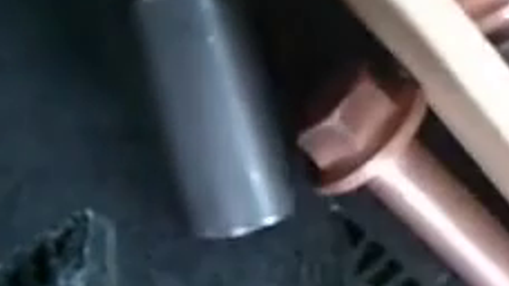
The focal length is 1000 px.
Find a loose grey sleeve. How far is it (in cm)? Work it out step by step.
Location: (210, 101)
Edges: (160, 124), (266, 95)
Apparent size = √((266 − 160)² + (124 − 95)²) = 110 px
Real size ≈ 1.5 cm
Distance from the camera = focal length × real size ÷ apparent size = 1000 × 1.5 ÷ 110 = 13.6 cm
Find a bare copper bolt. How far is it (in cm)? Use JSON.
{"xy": [483, 282], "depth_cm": 15.3}
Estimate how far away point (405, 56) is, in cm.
13.8
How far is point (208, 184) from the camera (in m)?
0.140
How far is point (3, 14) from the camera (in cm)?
15.0
